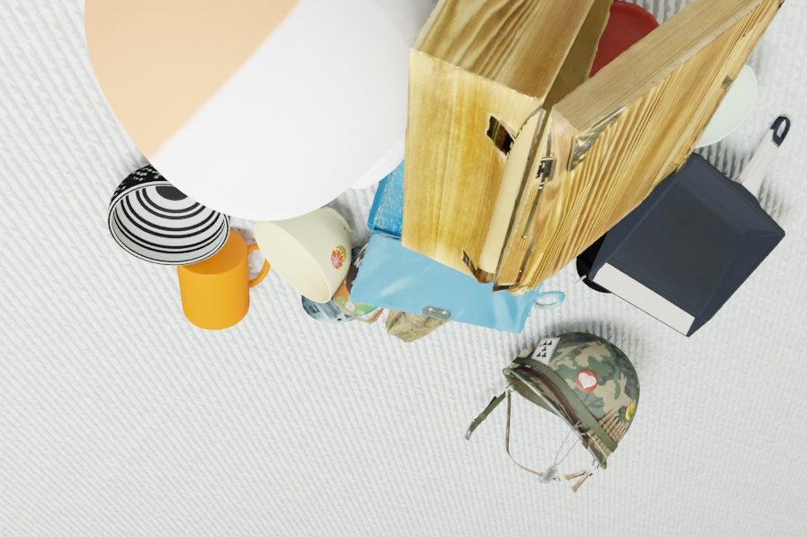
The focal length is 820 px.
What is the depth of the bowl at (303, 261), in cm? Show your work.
Edges: (253, 234), (351, 234)
Real span ~ 11.1 cm
Span in the image = 351 - 253 = 98 px
Depth = focal length * real span / span in the image = 820 * 11.1 / 98 = 92.9 cm
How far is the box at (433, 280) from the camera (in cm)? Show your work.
Edges: (362, 255), (537, 296)
Real span ~ 20.5 cm
Span in the image = sqrt((537 - 362)**2 + (296 - 255)**2) = 180 px
Depth = focal length * real span / span in the image = 820 * 20.5 / 180 = 93.4 cm
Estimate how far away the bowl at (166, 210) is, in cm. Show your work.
Edges: (117, 187), (216, 253)
Real span ~ 12.6 cm
Span in the image = sqrt((216 - 117)**2 + (253 - 187)**2) = 119 px
Depth = focal length * real span / span in the image = 820 * 12.6 / 119 = 86.8 cm
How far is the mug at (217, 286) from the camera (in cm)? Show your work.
Edges: (186, 317), (266, 260)
Real span ~ 11.4 cm
Span in the image = sqrt((266 - 186)**2 + (317 - 260)**2) = 98 px
Depth = focal length * real span / span in the image = 820 * 11.4 / 98 = 95.4 cm
